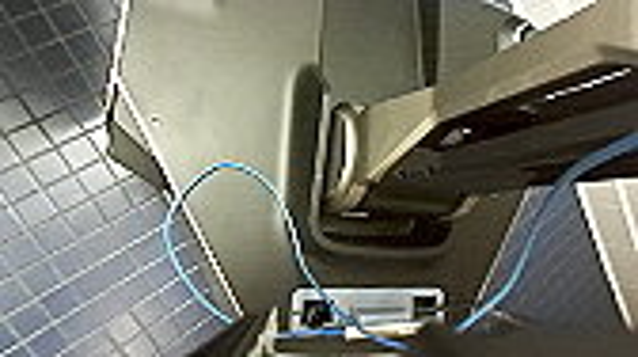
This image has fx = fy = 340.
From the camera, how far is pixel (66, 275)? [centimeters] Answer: 62.4 cm.
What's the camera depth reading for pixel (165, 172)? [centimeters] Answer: 35.2 cm.
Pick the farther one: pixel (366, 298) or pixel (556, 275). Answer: Pixel (556, 275).
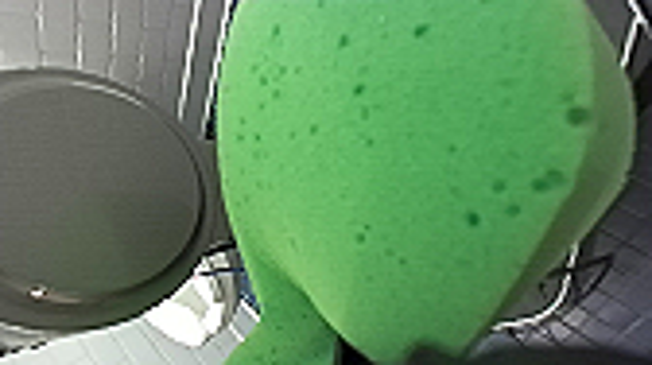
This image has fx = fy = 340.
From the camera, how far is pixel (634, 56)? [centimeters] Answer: 34.5 cm.
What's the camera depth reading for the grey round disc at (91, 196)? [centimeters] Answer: 15.9 cm.
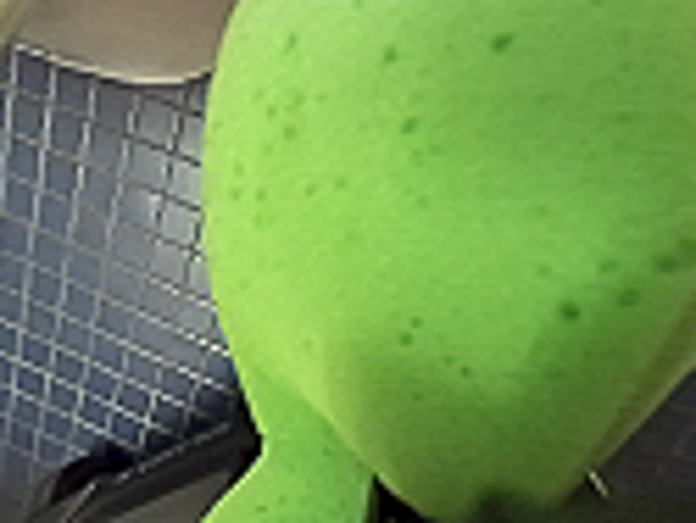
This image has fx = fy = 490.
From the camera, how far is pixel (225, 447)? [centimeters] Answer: 38.6 cm.
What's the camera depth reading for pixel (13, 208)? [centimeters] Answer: 61.1 cm.
